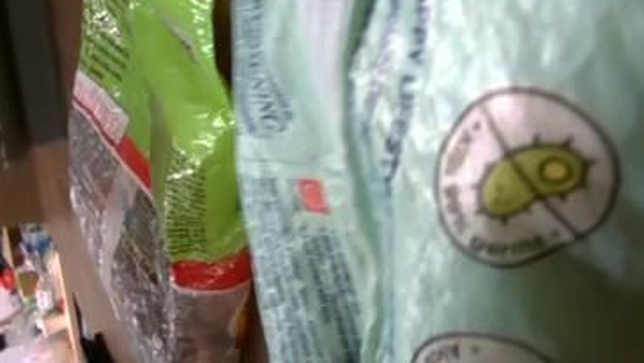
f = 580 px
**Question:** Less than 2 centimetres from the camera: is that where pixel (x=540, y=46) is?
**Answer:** No.

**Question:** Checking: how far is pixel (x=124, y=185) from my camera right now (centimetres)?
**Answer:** Approximately 20.4 centimetres.

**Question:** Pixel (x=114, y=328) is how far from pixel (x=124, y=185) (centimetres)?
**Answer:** Approximately 29.1 centimetres.

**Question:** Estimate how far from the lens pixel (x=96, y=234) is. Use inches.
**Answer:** Approximately 8.9 inches.

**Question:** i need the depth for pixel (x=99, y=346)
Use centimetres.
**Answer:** Approximately 52.7 centimetres.

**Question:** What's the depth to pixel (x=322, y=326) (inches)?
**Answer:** Approximately 3.6 inches.

